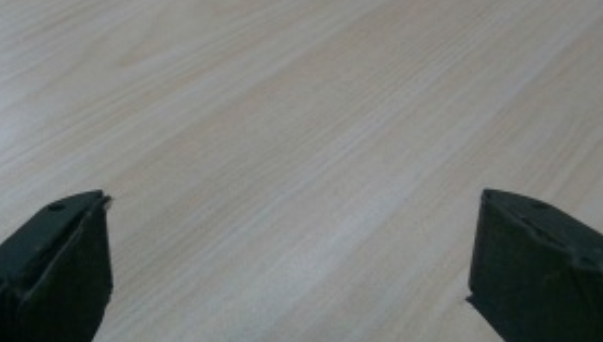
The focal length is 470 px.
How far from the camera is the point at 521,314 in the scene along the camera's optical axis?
0.082 metres

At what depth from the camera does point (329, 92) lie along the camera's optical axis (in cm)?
20.0

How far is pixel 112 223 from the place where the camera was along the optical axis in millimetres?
153

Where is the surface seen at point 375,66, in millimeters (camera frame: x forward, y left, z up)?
(213, -32, 46)

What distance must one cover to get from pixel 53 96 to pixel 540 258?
0.187 metres

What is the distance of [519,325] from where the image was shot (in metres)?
0.082

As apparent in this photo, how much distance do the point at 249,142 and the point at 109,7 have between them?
119 mm

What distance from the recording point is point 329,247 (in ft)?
0.503

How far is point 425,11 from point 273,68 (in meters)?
0.087

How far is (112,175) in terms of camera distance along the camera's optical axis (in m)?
0.166

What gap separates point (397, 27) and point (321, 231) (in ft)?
0.403

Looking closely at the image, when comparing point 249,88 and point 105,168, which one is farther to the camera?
point 249,88

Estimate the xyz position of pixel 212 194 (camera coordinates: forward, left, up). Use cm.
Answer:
(16.3, 3.2, -0.8)

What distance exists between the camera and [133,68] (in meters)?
0.205

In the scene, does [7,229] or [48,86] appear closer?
[7,229]

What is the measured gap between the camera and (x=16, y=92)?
19.0 cm

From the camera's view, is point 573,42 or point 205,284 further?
point 573,42

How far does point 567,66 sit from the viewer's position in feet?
0.717

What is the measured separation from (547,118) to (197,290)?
152 millimetres

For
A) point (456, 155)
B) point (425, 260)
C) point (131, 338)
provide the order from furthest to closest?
point (456, 155)
point (425, 260)
point (131, 338)

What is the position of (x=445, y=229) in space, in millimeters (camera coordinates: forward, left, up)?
(160, -47, -20)

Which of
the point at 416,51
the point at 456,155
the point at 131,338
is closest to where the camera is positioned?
the point at 131,338

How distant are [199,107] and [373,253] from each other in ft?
0.299
